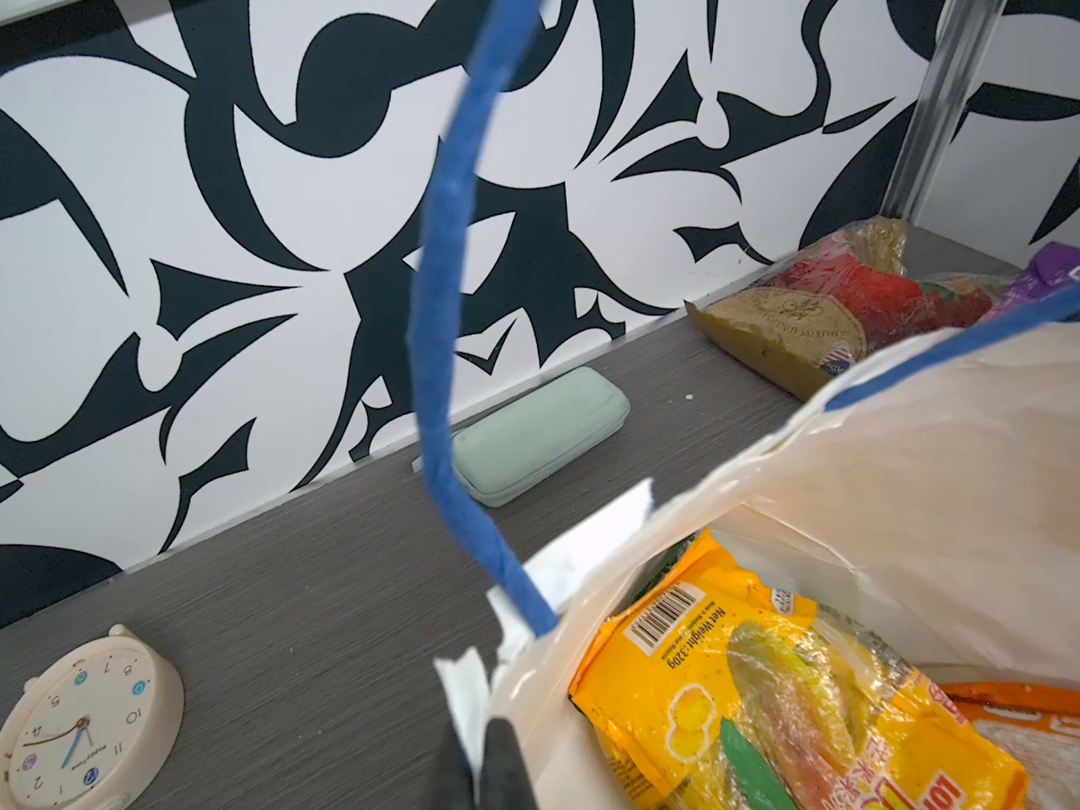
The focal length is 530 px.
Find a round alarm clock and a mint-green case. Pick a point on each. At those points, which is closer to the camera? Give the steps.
Round alarm clock: pixel (94, 723), depth ≈ 40.1 cm
Mint-green case: pixel (556, 421), depth ≈ 49.7 cm
Compare the depths: 40.1 < 49.7
Closer to the camera: round alarm clock
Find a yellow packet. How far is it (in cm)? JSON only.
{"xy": [834, 785], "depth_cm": 25.4}
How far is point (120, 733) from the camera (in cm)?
39.2
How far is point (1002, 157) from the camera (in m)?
0.60
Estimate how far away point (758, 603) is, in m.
0.31
